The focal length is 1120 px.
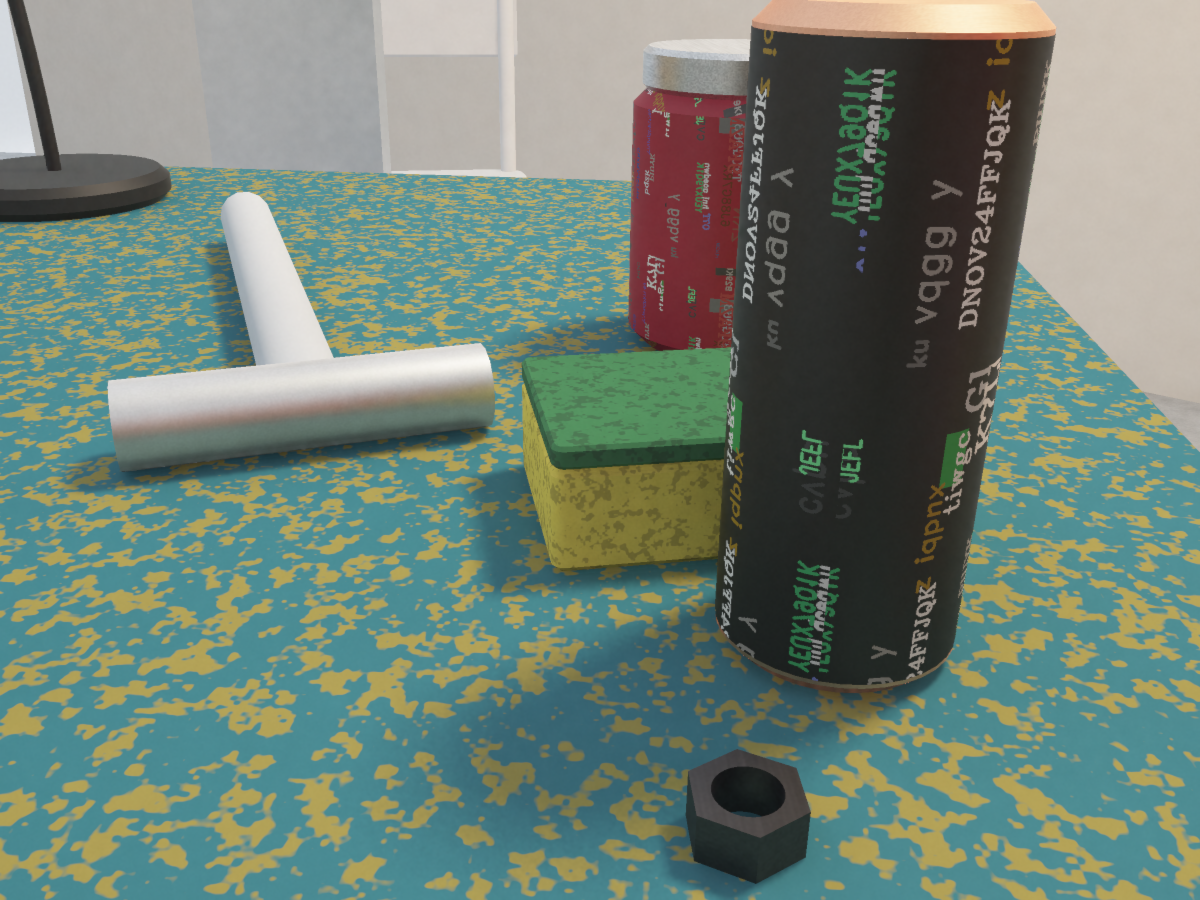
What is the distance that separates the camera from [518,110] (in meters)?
3.086

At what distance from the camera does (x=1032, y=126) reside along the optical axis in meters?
0.194

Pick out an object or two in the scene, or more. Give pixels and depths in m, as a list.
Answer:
- hammer [294, 378]: 0.332 m
- can [870, 324]: 0.199 m

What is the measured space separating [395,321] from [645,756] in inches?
11.34

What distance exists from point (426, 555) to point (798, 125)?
147mm

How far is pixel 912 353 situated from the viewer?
0.657 ft

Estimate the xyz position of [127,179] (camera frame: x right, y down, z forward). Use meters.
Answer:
(-0.271, -0.155, 0.643)

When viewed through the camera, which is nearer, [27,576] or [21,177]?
[27,576]

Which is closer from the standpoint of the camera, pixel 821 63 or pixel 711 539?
pixel 821 63

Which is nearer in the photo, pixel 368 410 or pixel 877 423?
pixel 877 423

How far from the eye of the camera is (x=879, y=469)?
209 millimetres

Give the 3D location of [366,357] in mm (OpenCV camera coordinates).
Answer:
(-72, -28, 344)

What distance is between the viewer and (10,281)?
0.512 m

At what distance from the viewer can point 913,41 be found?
17.9 cm

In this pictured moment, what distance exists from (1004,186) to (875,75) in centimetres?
3.1

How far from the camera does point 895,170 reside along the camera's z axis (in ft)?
0.615

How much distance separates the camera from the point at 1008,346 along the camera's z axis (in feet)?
1.458

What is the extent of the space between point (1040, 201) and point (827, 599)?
2.371 meters
